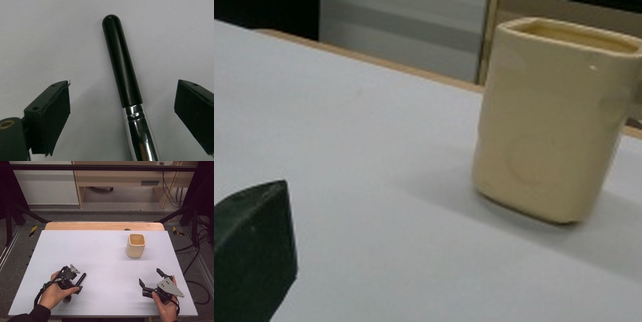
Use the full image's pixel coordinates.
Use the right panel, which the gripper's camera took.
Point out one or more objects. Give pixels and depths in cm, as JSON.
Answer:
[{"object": "cream cup", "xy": [555, 121], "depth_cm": 22.5}]

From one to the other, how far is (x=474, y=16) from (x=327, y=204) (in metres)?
1.391

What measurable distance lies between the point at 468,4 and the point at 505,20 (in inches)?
5.71

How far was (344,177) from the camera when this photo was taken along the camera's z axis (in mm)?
288

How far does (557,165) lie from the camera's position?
0.769 feet

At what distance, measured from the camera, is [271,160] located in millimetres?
298

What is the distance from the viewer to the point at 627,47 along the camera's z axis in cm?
25.9

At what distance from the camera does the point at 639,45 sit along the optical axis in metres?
0.248

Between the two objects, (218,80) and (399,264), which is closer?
(399,264)

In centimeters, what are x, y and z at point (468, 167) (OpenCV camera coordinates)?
(3.1, 0.5, 31.7)

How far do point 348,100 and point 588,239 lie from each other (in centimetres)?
26.7

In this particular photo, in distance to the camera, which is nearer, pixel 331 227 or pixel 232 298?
pixel 232 298

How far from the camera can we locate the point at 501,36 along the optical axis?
0.754ft

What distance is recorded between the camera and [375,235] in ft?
0.768

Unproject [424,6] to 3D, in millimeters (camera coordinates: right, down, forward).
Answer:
(-11, -584, 1610)

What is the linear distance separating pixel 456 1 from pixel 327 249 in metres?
1.460

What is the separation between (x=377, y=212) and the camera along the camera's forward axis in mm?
254

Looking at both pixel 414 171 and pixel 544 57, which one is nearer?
pixel 544 57
